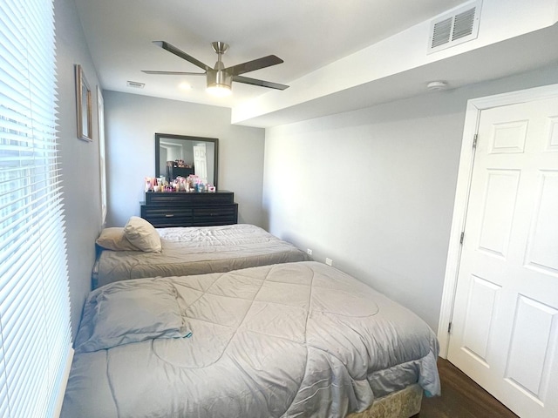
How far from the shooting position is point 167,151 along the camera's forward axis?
185 inches

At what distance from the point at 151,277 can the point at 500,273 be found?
2715mm

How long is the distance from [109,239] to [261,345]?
206 centimetres

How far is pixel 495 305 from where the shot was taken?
2104 mm

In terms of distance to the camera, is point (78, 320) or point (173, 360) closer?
point (173, 360)

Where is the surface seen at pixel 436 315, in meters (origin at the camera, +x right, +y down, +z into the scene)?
(1.33, 0.90, 2.54)

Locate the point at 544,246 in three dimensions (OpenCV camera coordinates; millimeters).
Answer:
(1612, 230, 1823)

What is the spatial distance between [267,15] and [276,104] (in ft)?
5.56

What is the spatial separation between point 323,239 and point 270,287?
1851 millimetres

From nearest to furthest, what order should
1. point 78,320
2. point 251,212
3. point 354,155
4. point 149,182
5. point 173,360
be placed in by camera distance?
point 173,360 → point 78,320 → point 354,155 → point 149,182 → point 251,212

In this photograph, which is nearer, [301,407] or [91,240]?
[301,407]

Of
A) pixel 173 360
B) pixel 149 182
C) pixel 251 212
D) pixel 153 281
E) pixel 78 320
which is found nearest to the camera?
pixel 173 360

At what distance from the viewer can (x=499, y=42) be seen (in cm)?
153

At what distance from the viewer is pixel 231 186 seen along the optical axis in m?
5.29

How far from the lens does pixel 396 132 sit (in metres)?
2.89

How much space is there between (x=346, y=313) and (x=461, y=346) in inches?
46.7

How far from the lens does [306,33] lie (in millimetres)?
2145

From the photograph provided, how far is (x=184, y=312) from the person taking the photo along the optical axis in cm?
182

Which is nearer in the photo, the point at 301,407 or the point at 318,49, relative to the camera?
the point at 301,407

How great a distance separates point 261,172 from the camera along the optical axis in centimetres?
550

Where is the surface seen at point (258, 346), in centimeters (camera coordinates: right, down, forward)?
(-10, 70, 153)

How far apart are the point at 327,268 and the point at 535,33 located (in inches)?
79.8

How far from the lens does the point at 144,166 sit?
15.1 feet
